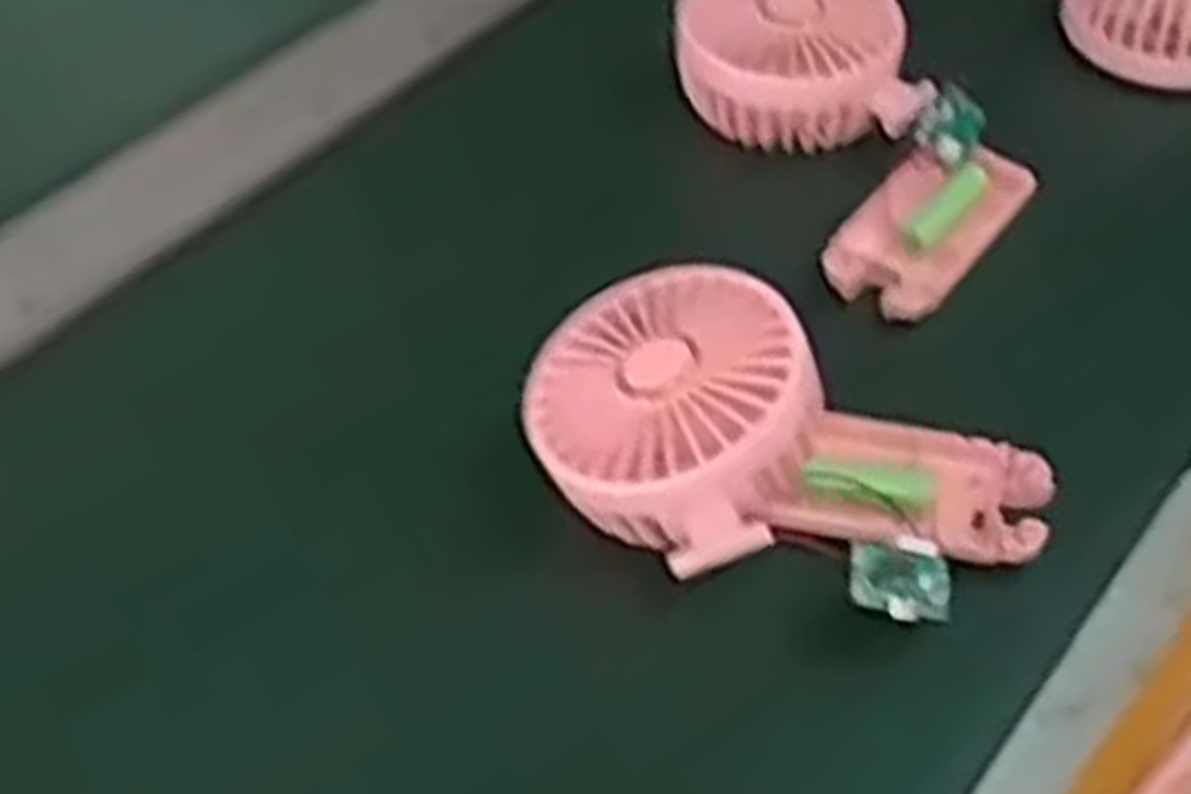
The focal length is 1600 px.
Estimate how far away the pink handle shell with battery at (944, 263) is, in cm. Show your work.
Endpoints: (985, 147), (851, 301)
Actual span ≈ 7.7 cm
Apparent span = √((985 − 851)² + (301 − 147)²) = 204 px
Depth = focal length × actual span / apparent span = 1600 × 7.7 / 204 = 60.4 cm
